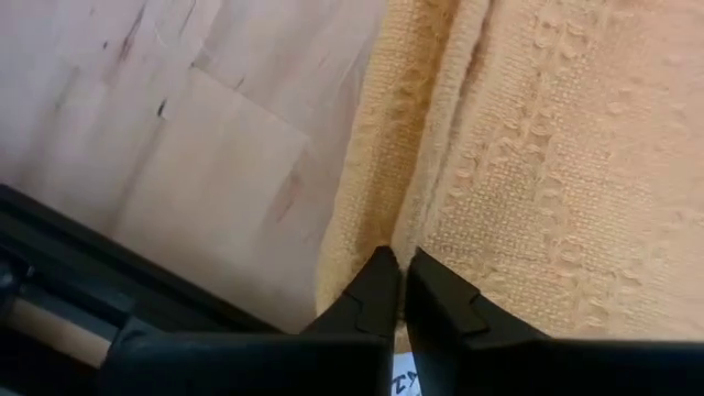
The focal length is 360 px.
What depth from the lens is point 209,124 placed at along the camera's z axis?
0.123 metres

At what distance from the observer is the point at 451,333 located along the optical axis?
5.9 cm

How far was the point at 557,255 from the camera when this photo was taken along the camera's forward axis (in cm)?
12.9

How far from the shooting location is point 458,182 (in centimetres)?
11.9

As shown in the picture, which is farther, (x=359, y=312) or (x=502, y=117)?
(x=502, y=117)

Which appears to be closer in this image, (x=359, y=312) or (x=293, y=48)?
(x=359, y=312)

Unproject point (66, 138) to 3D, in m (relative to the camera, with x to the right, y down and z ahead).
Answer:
(-0.101, -0.022, 0.123)

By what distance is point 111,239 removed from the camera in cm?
13.3

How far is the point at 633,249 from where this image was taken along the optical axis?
13.1 cm

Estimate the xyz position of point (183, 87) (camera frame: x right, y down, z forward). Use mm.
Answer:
(-58, -39, 120)

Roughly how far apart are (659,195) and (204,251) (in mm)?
172

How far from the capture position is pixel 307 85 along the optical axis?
0.120 metres

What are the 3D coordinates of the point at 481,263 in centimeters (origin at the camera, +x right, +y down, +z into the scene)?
(4.4, 2.1, 12.3)

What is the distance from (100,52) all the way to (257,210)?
73 millimetres

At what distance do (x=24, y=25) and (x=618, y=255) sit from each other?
8.63 inches

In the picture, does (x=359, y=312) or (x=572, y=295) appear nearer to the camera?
(x=359, y=312)

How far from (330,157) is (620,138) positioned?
0.105m

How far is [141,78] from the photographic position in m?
0.119

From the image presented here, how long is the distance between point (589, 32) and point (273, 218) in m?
0.130

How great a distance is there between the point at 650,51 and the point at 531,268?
0.089 metres

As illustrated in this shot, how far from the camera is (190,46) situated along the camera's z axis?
117 mm
